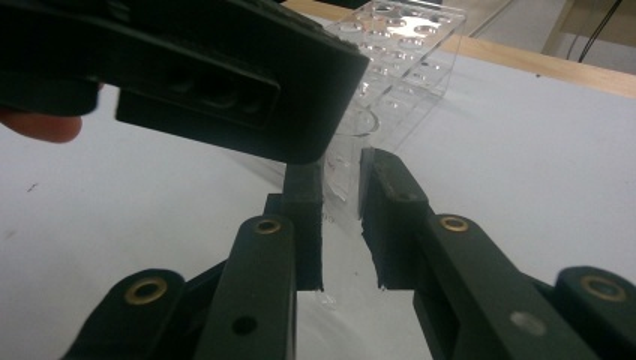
**Question:** Pixel (x=530, y=23) and pixel (x=239, y=168): which of them is farther from the lens?
**Answer:** pixel (x=530, y=23)

**Question:** Quick one: depth of pixel (x=380, y=243)? In metres, please. Digits only.
**Answer:** 0.083

**Question:** How far is pixel (x=390, y=330) from where the picture was taken? In metres, please. Digits only.
**Answer:** 0.159

**Question:** Compared with pixel (x=18, y=194), is pixel (x=152, y=278) closer to the camera?
**Answer:** yep

**Question:** What is the depth value of pixel (x=506, y=206)? In metres, please. Digits only.
**Answer:** 0.209

